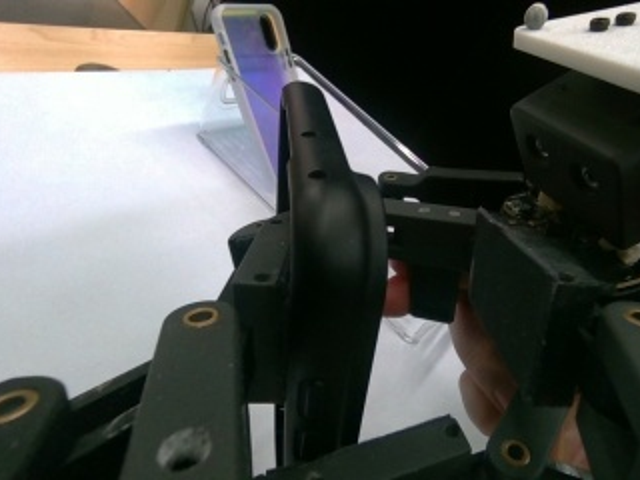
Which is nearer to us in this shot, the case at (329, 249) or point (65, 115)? case at (329, 249)
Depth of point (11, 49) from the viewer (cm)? 38.2
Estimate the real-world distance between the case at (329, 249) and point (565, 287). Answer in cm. 4.0
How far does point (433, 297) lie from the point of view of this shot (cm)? 15.6
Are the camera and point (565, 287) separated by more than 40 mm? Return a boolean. True
